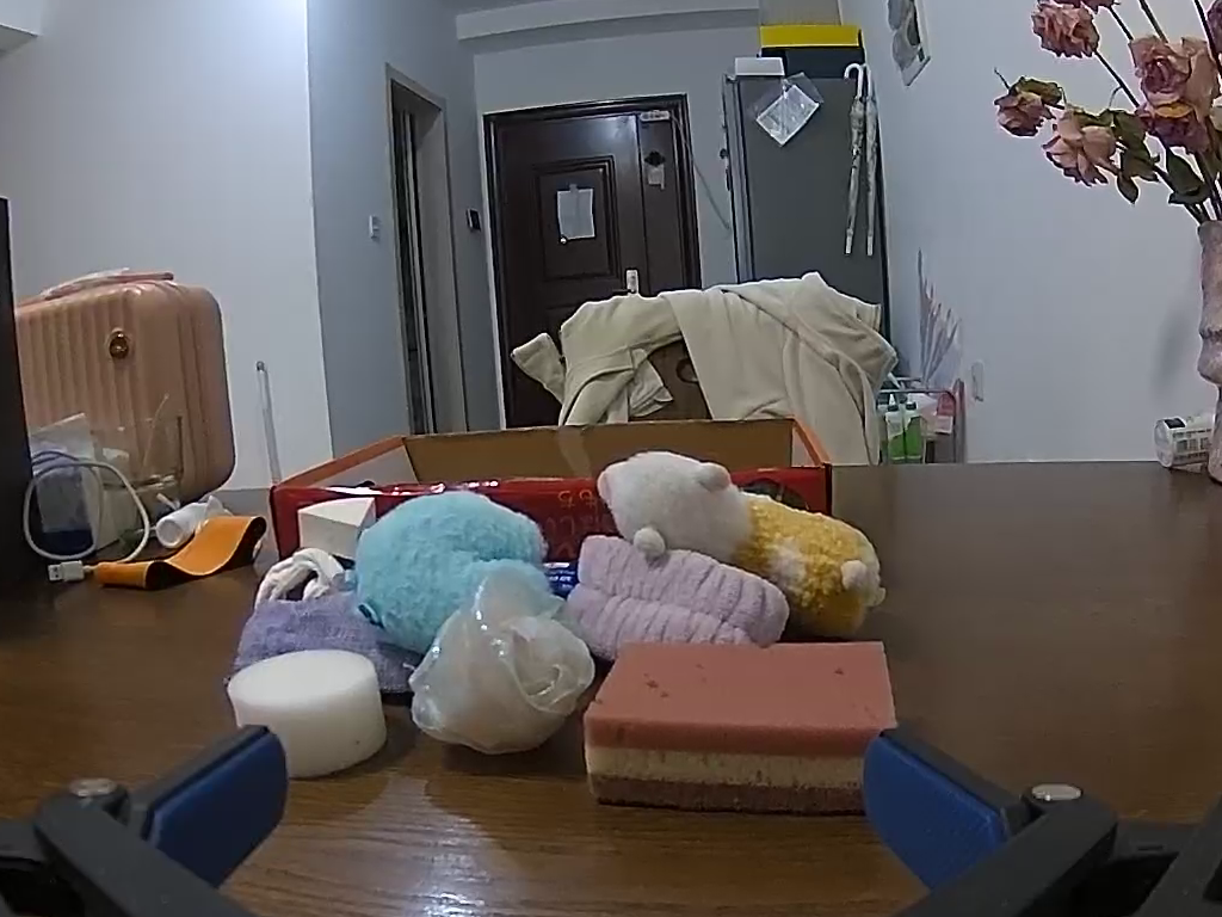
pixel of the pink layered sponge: [738, 722]
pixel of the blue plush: [445, 555]
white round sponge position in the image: [310, 711]
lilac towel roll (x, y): [678, 609]
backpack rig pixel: not in view
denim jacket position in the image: no denim jacket in this image
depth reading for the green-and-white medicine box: not in frame
